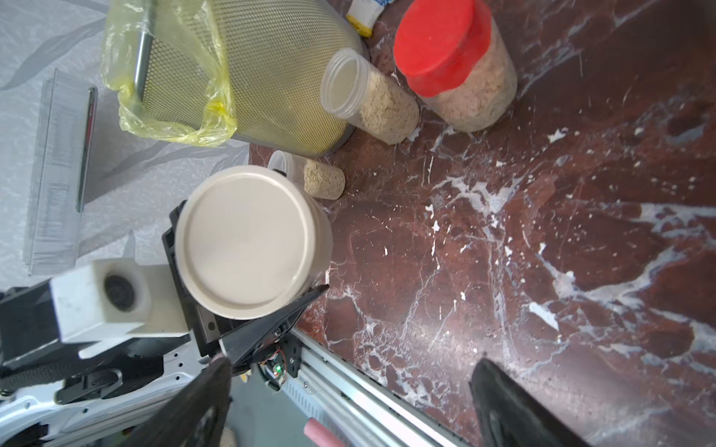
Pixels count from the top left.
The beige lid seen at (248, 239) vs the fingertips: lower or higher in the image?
Higher.
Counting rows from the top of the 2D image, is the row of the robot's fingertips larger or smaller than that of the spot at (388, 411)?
Smaller.
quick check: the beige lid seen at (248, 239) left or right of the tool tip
left
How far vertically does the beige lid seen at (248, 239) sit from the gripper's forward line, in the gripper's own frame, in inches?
up by 0.7
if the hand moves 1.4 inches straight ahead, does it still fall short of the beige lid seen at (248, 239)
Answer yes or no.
Yes.
